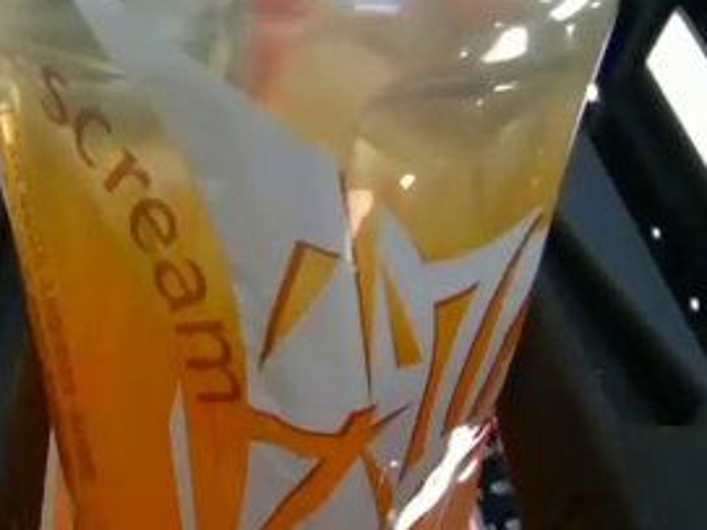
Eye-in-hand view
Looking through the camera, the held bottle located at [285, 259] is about 0.076 m away.
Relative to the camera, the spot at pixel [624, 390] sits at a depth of 0.092 m.
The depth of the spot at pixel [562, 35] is 0.080 m.
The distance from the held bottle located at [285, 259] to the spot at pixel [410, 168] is 0.013 m.
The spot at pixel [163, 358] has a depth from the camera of 0.080 m.
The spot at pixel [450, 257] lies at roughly 0.081 m from the camera.
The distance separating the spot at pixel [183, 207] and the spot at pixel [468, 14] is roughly 0.029 m.
